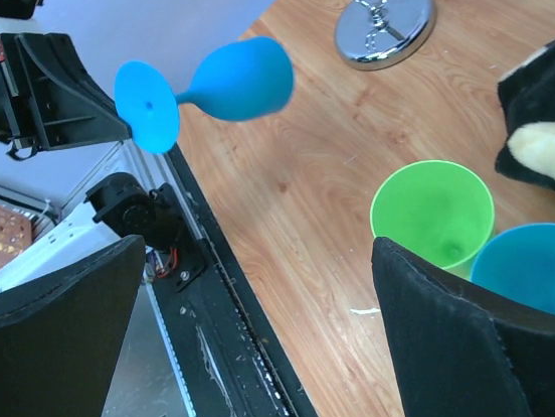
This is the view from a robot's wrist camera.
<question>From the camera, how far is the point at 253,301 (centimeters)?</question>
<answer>around 53.1 centimeters</answer>
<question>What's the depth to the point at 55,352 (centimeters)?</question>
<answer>around 9.0 centimeters</answer>
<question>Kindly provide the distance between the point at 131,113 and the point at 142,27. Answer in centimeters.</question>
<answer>around 47.1 centimeters</answer>
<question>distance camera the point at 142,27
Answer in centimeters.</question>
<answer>around 69.7 centimeters</answer>
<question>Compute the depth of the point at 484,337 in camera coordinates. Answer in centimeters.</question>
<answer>around 7.3 centimeters</answer>
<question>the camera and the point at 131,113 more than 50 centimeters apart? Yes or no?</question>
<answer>no</answer>
